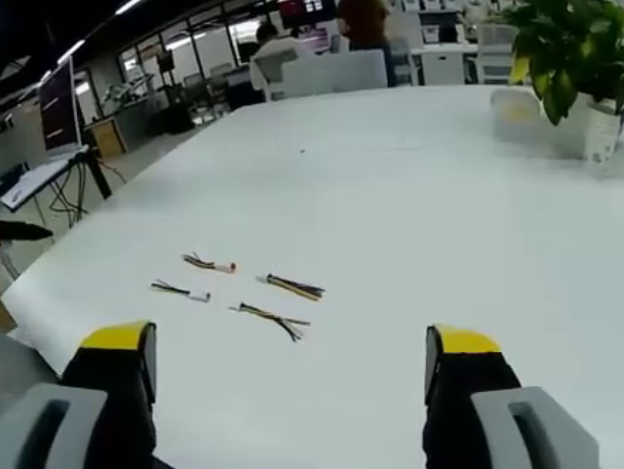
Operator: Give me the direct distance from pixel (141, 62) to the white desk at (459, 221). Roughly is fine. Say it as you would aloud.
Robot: twenty-one feet
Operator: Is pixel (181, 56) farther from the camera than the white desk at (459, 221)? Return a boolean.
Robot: true
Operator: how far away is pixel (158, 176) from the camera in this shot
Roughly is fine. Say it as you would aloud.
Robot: two feet
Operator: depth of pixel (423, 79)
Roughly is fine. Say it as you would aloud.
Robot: eight feet
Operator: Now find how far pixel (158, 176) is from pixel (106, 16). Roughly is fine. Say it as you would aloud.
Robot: seventeen feet
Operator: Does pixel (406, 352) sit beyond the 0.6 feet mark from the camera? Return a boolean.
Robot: true
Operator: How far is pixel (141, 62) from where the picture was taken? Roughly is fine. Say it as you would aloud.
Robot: fifteen feet
